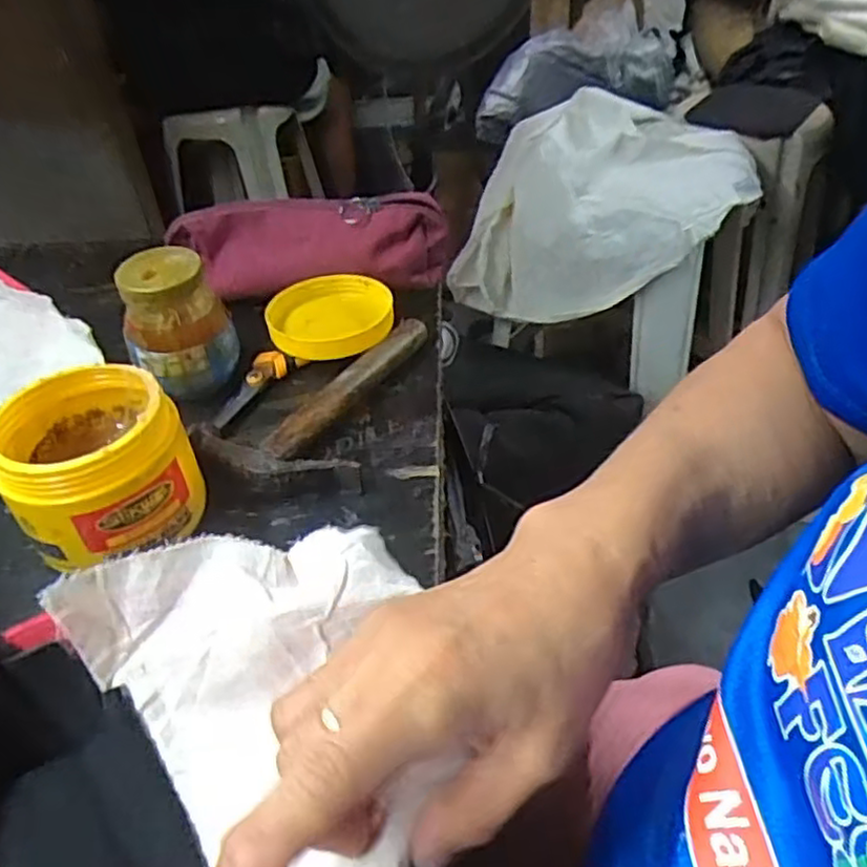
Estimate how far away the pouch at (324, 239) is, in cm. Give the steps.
Edge pixels: (166, 242), (447, 226)
True size: about 22.9 cm
Size in the image = sqrt((447 - 166)^2 + (242 - 226)^2) = 281 px
Focal length: about 730 px
Distance = focal length * true size / size in the image = 730 * 22.9 / 281 = 59.5 cm
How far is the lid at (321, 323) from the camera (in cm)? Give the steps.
Edge pixels: (267, 330), (394, 303)
True size: about 9.9 cm
Size in the image = sqrt((394 - 267)^2 + (330 - 303)^2) = 130 px
Distance = focal length * true size / size in the image = 730 * 9.9 / 130 = 55.6 cm
